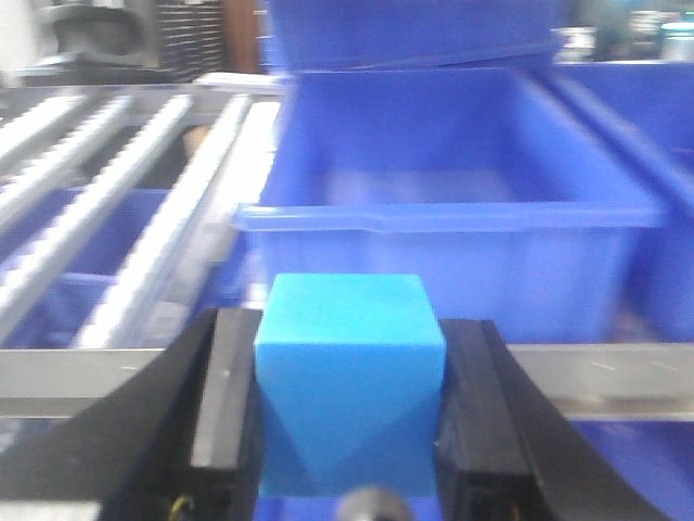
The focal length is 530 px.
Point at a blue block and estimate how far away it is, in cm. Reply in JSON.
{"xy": [350, 346], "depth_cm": 9.5}
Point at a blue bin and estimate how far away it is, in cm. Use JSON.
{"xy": [457, 178], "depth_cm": 85.0}
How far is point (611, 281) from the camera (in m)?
0.488
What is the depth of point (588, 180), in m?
0.571
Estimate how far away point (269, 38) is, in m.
0.850
